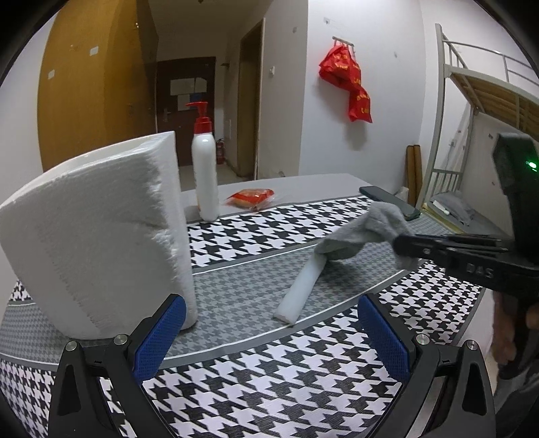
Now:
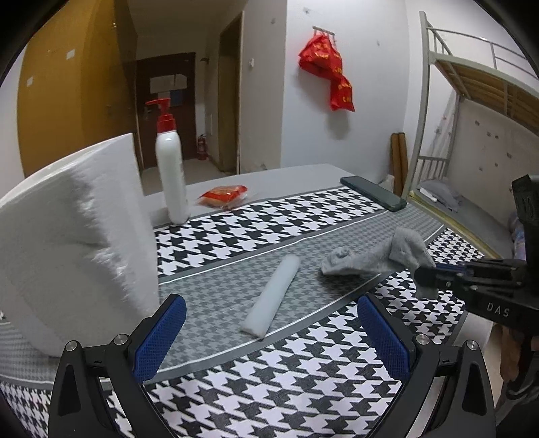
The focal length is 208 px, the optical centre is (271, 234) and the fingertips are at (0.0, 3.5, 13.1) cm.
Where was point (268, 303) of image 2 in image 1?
[298, 294]
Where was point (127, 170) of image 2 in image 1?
[173, 165]
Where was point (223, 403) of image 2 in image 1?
[255, 383]
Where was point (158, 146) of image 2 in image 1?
[195, 146]
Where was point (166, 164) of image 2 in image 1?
[202, 163]
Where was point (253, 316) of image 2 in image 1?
[284, 305]
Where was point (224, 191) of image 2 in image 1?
[253, 193]
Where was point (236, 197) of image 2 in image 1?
[264, 200]
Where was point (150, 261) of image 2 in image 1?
[186, 252]
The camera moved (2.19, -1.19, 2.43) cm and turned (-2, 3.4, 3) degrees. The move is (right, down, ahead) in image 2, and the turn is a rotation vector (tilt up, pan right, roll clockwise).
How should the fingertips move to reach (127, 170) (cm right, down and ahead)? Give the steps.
In image 1: (173, 165)
Lens distortion: too large to triangulate
Depth by eye ≈ 16.2 cm
Right of the camera ≈ -14.1 cm
Down from the camera ≈ -6.3 cm
Offset = (right, down, depth) - fingertips = (-14.1, -6.3, 16.2) - (0.0, 3.5, 13.1) = (-14.1, -9.8, 3.1) cm
Between the fingers? no
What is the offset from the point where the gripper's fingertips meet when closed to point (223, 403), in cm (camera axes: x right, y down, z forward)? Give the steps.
In image 1: (255, 383)
Lens distortion: too large to triangulate
Depth by eye ≈ 11.6 cm
Right of the camera ≈ -3.7 cm
Down from the camera ≈ 12.9 cm
Offset = (right, down, depth) - fingertips = (-3.7, 12.9, 11.6) - (0.0, 3.5, 13.1) = (-3.7, 9.4, -1.5) cm
Between the fingers? no
